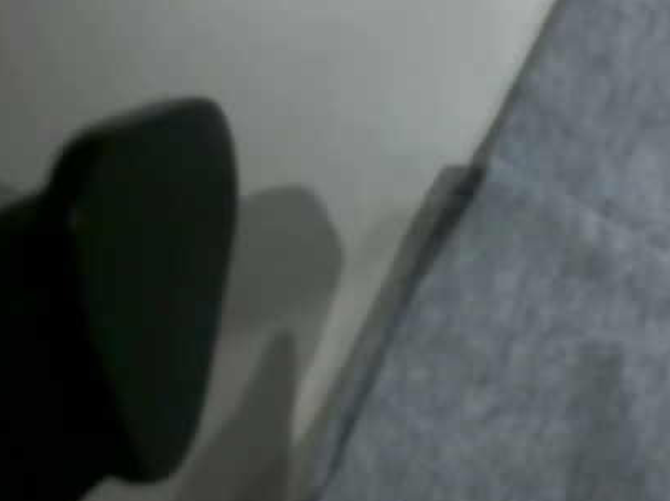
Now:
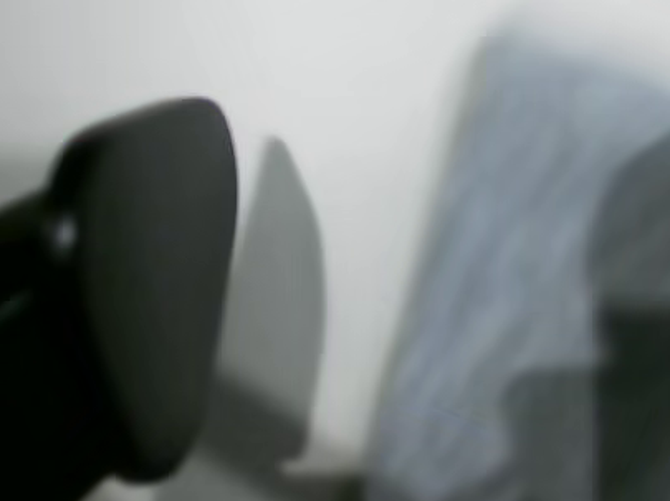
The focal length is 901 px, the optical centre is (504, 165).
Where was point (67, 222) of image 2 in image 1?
on the gripper
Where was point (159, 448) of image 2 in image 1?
on the gripper
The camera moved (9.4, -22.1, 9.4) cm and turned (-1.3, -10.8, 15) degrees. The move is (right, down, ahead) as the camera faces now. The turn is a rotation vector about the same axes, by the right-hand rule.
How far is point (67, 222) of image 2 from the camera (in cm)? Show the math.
Match in image 1: it moves with the camera, so can't triangulate
Depth by eye ≈ 7.3 cm
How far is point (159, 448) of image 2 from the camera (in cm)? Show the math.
Match in image 1: it moves with the camera, so can't triangulate
Depth by eye ≈ 8.5 cm
